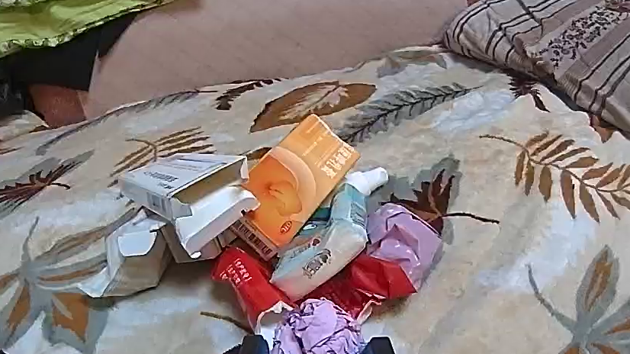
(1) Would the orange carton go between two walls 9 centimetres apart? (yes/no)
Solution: yes
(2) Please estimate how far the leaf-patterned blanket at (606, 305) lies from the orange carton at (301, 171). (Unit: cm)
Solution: about 20.3 centimetres
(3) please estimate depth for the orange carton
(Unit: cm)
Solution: about 29.2 centimetres
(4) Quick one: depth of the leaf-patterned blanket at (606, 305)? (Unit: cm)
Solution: about 22.7 centimetres
